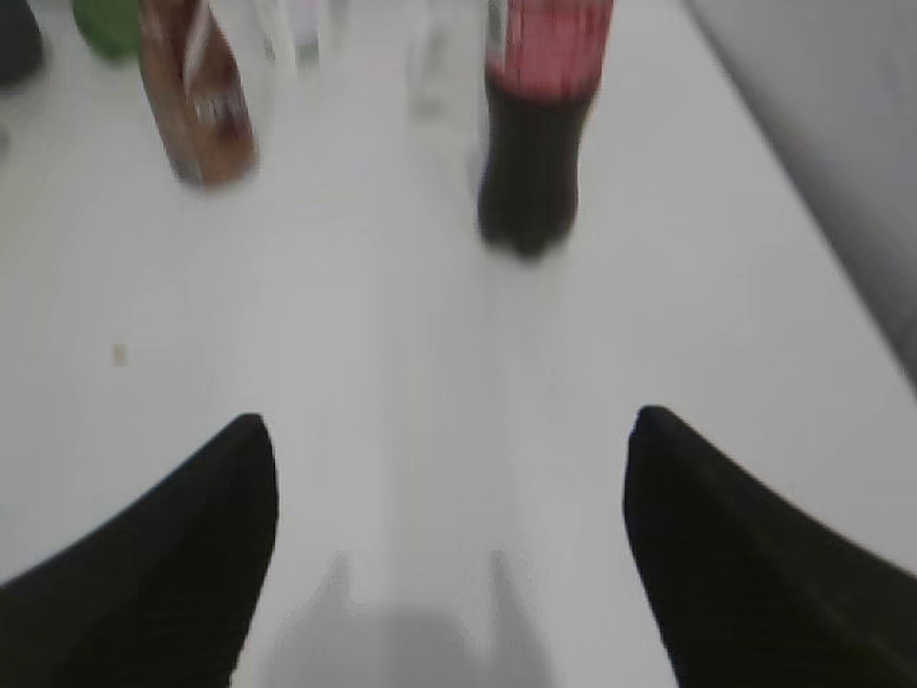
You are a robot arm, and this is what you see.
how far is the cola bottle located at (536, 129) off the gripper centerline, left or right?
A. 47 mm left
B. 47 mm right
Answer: B
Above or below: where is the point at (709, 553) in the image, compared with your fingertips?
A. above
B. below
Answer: B
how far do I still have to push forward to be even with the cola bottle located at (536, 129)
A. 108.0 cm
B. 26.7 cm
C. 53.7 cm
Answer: B
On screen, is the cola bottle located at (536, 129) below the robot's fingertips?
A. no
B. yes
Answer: A
